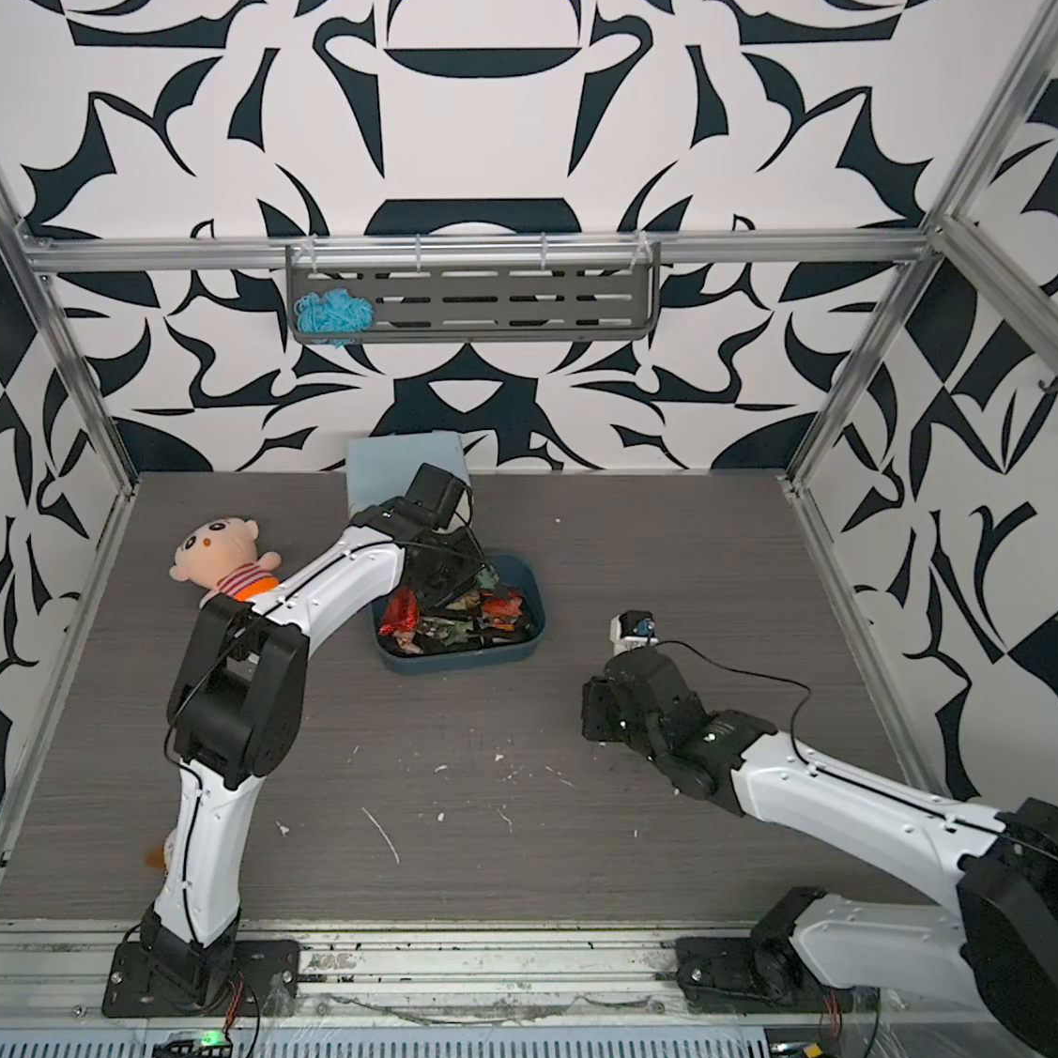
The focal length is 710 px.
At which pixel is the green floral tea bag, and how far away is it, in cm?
(465, 632), 96.9 cm
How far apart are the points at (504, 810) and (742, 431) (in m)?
0.753
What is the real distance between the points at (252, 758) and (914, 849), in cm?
46.7
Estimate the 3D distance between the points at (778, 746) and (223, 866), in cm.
48.4
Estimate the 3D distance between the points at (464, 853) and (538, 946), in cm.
12.5
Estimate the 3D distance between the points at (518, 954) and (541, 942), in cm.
2.9
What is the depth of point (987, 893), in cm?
42.2
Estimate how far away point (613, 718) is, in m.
0.768
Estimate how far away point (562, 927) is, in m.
0.802
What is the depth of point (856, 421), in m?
1.124
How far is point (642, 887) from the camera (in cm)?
82.5
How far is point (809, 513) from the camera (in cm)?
123.4
